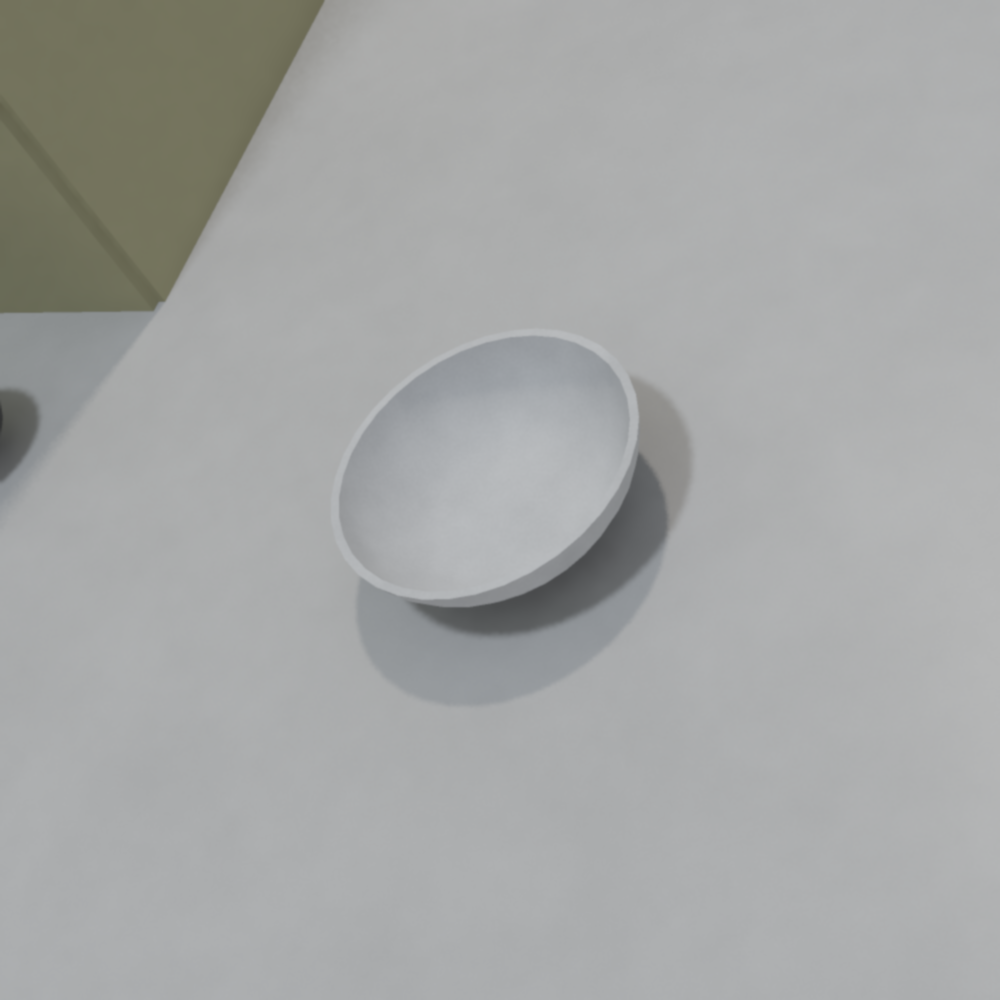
<question>Guess how far the bowl is from the lens.</question>
<answer>74.1 cm</answer>
<question>Hey, how wide's the bowl?</question>
<answer>10.8 cm</answer>
